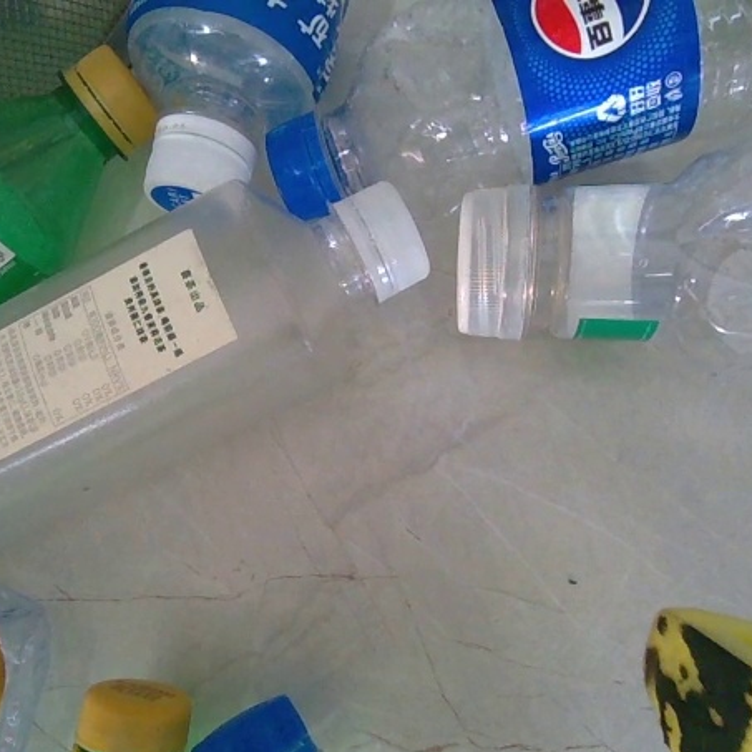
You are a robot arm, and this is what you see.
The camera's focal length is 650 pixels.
Input: does the gripper's pointing line pass within 4 centimeters of the green bottle @ (x=131, y=731)
Output: no
Input: What's the approach distance from the fingertips to the long white-labelled bottle @ (x=206, y=322)? (in cm) A rough figure will do.
Output: Still 9 centimeters.
Input: How far to go forward till I'm level with the green bottle @ (x=131, y=731)? (in cm) A rough figure will do.
Output: 4 centimeters along the approach axis.
Input: From fingertips to the blue-labelled bottle @ (x=231, y=67), what's the distance? (in cm) A rough figure will do.
Output: That's about 16 centimeters.
